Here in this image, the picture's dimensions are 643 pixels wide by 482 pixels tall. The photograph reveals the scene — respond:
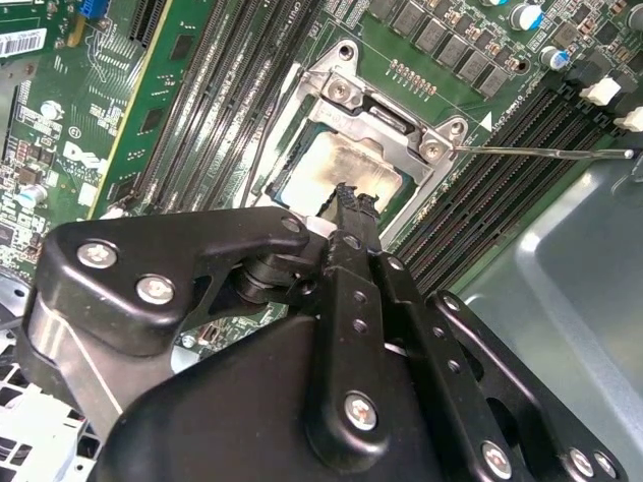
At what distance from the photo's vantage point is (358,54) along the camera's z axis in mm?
154

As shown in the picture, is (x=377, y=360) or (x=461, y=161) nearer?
(x=377, y=360)

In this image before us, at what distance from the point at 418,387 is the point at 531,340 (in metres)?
0.110

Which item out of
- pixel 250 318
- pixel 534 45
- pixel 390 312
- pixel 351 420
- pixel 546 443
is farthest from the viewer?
pixel 250 318

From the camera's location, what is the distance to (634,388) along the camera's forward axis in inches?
5.07

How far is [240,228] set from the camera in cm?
10.1

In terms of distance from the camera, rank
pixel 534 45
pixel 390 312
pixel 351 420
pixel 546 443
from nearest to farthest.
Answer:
pixel 351 420
pixel 546 443
pixel 390 312
pixel 534 45

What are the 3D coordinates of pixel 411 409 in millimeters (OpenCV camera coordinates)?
(17, 32, 78)

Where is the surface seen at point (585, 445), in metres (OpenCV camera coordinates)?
(0.057, 0.044, 0.087)

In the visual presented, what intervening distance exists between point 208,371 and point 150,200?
140mm

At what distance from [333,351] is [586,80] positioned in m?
0.138

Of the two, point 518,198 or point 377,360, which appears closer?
point 377,360

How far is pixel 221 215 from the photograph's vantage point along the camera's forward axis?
10.1 centimetres

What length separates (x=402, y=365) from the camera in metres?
0.089

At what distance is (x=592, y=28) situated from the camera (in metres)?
0.148

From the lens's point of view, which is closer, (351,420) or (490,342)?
(351,420)

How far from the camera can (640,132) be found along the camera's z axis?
0.165m

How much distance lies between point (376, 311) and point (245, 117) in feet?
0.360

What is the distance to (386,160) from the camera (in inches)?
6.72

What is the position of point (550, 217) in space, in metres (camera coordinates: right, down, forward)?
(0.108, -0.011, 0.190)

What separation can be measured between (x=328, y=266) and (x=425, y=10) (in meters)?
0.105

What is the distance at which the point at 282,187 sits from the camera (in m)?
0.180

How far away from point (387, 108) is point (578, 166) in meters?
0.092
